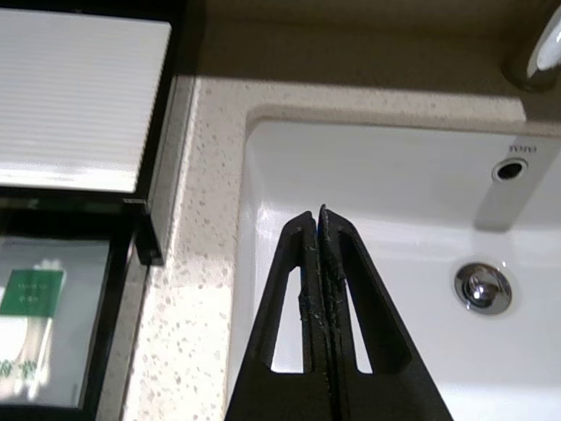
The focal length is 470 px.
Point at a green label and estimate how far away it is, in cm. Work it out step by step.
Pixel: (32, 289)
Opposite edges: (5, 291), (59, 294)
Span in pixels = sqrt((59 - 5)**2 + (294 - 291)**2) = 54 px
True span ~ 2.9 cm
Distance from the camera = focal length * true span / span in pixels = 470 * 2.9 / 54 = 25.2 cm
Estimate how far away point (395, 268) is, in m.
0.469
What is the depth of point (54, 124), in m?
0.259
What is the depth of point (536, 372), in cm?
41.8
